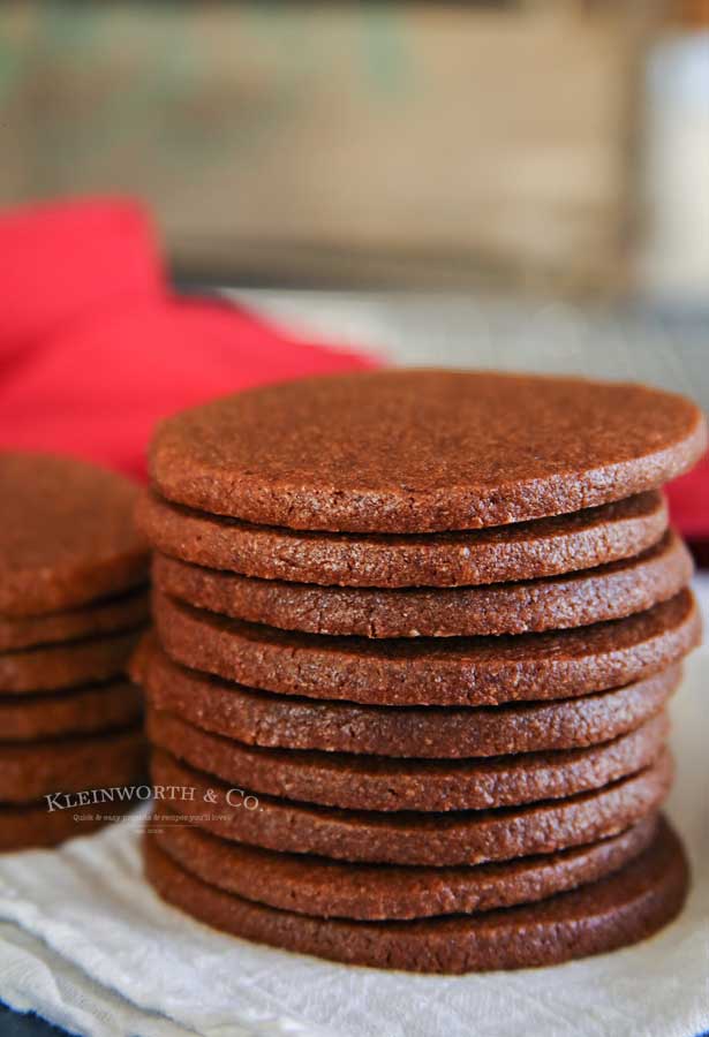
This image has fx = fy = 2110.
- How long is the round cookie at column 453, row 935 in reality in cm? Round it. Number only.
= 7
- What's the depth to the round cookie at column 453, row 935 in cm? Round it. Number only.
= 29
